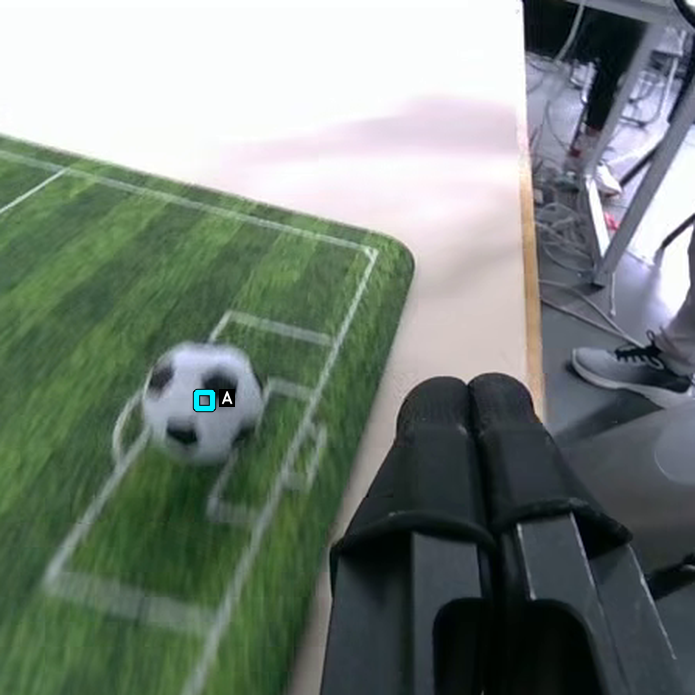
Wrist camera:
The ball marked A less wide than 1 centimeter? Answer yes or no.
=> no
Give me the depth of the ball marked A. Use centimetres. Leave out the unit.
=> 12.1
